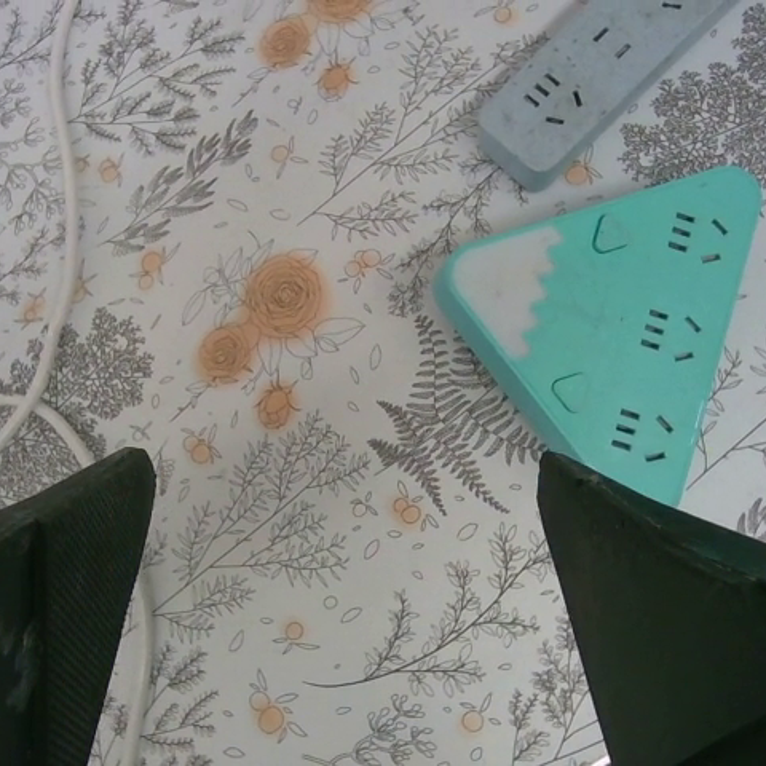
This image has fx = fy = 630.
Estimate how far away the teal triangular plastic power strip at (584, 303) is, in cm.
25.3
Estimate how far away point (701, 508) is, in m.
0.27
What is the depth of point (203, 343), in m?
0.33
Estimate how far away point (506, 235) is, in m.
0.25
